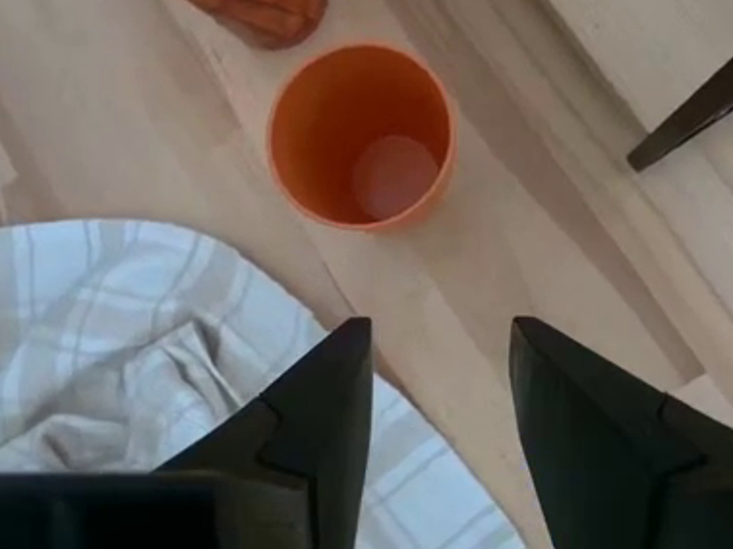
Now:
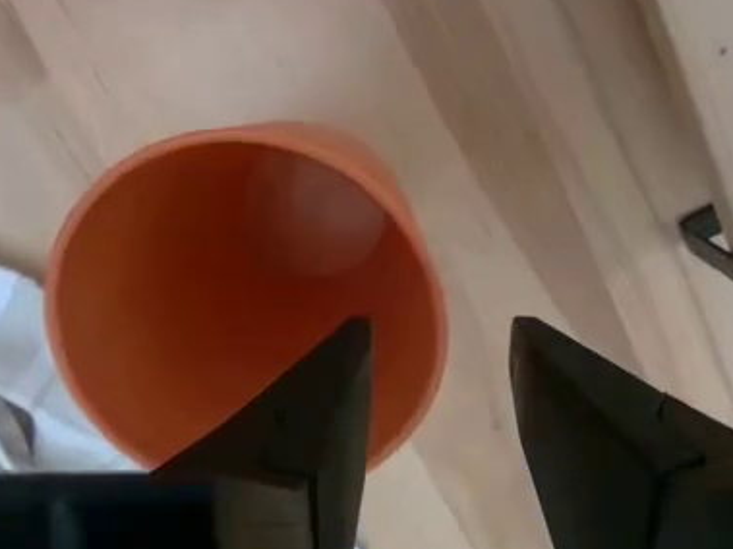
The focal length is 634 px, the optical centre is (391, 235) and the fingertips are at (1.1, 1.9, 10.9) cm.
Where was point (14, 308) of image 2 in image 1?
[214, 260]
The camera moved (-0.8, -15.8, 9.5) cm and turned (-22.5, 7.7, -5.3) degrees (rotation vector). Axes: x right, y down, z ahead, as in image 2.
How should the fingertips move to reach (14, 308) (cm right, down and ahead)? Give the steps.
Same point in image 1: (214, 260)
Lens distortion: small
Without the rotation = (214, 260) rotated by (22.5, -7.7, 5.3) degrees = (111, -28)
Disparity in y = -28 - 308 = -336 px
Pixels from centre = -28 - 235 = -263 px
Depth = (focal length * move down - pixels from centre * move ahead) / disparity = (634 * (-15.8) - (-263) * 9.5) / (-336) = (-10017.2 - (-2498.5)) / (-336) = -7518.7 / (-336) = 22.4 cm
Right of the camera = (x - centre x) * depth / focal length = (14 - 391) * 22.4 / 634 = -13.3 cm
Down from the camera = (y - centre y) * depth / focal length = (308 - 235) * 22.4 / 634 = 2.6 cm
Offset = (right, down, depth) - fingertips = (-13.3, 2.6, 22.4) - (1.1, 1.9, 10.9) = (-14.4, 0.7, 11.5) cm
Would the fingertips close on that exact spot? no
